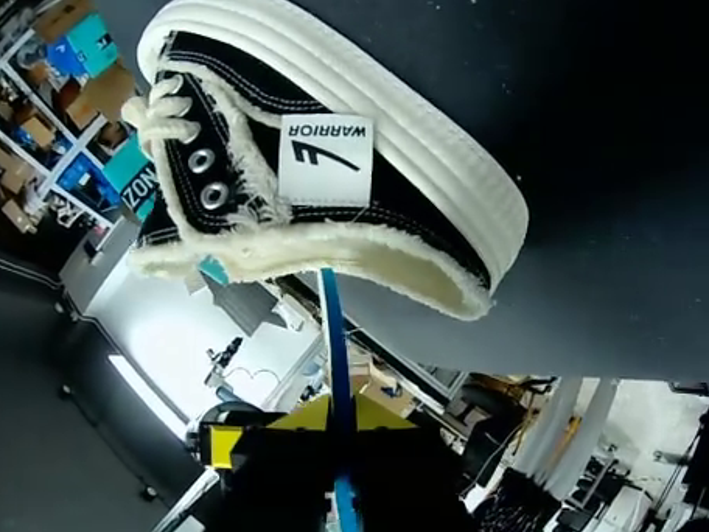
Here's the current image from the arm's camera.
- estimated 3D distance, the point at [400, 27] to the shoe at [409, 206] (centimeters): 7.1
- further back: the shoe at [409, 206] or the point at [174, 484]: point at [174, 484]
- depth offset the point at [451, 301] relative to the point at [400, 27] (centimeters): 5.7
